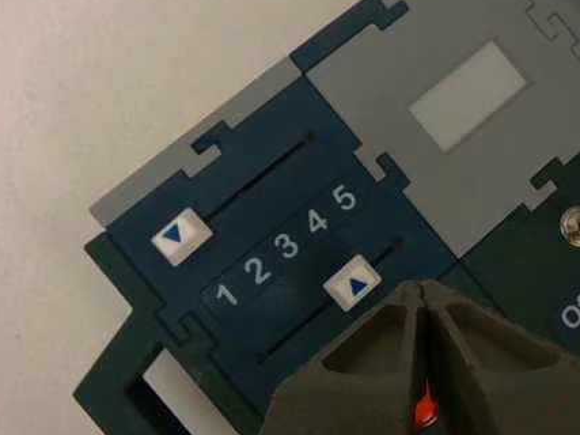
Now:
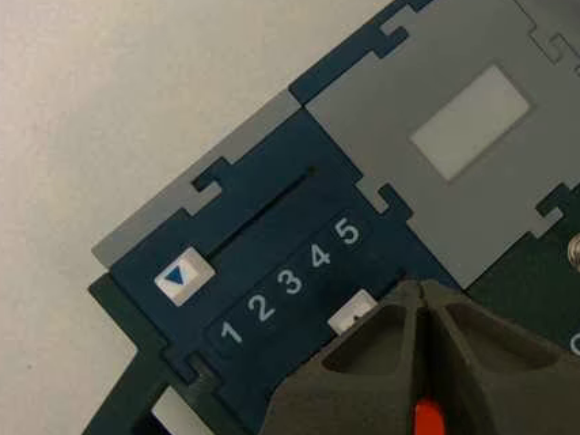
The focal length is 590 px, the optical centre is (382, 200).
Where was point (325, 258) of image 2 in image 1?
[322, 224]
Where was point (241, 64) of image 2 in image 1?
[240, 42]
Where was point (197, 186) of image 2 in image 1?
[197, 149]
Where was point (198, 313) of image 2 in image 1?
[195, 273]
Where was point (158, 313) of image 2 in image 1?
[153, 272]
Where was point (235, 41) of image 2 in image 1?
[235, 19]
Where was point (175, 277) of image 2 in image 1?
[173, 236]
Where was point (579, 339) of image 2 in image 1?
[570, 311]
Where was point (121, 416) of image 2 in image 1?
[115, 376]
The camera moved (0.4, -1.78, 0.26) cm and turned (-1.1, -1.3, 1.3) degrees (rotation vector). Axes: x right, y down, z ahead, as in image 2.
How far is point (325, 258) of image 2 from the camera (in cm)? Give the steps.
Match in image 1: (322, 224)
Lens distortion: small
With the camera's turn undone = (322, 224) rotated by (1.1, 1.3, -1.3) degrees = (336, 214)
Shift in y = 214 - 258 = -44 px
Pixels from centre = 214 - 200 = 14 px
Depth = (focal length * move down - pixels from centre * move ahead) / shift = (590 * (-1.78) - 14 * 0.26) / (-44) = (-1050.2 - 3.64) / (-44) = -1053.84 / (-44) = 24.0 cm
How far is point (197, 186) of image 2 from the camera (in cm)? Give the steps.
Match in image 1: (197, 149)
Lens distortion: small
With the camera's turn undone = (197, 149) rotated by (1.1, 1.3, -1.3) degrees = (210, 142)
Shift in y = 142 - 186 = -44 px
Pixels from centre = 142 - 200 = -58 px
Depth = (focal length * move down - pixels from centre * move ahead) / shift = (590 * (-1.78) - (-58) * 0.26) / (-44) = (-1050.2 - (-15.08)) / (-44) = -1035.12 / (-44) = 23.5 cm
